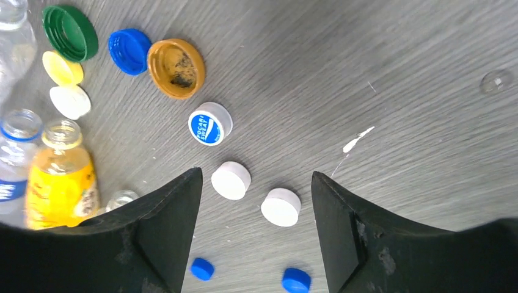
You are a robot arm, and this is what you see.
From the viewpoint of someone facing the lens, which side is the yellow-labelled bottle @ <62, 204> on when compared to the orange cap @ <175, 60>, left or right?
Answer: Right.
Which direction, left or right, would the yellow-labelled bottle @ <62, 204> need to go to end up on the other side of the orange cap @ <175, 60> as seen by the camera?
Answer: Right.
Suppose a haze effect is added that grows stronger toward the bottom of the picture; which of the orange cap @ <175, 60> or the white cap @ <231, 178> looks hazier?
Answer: The white cap.
